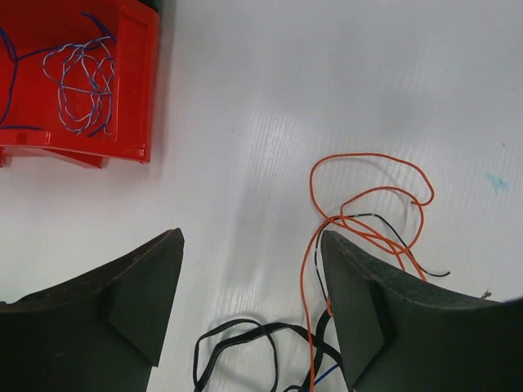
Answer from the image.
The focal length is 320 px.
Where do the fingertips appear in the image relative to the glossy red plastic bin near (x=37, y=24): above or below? below
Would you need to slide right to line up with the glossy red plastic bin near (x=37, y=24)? no
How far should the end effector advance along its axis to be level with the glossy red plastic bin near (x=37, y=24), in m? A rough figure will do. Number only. 0.18
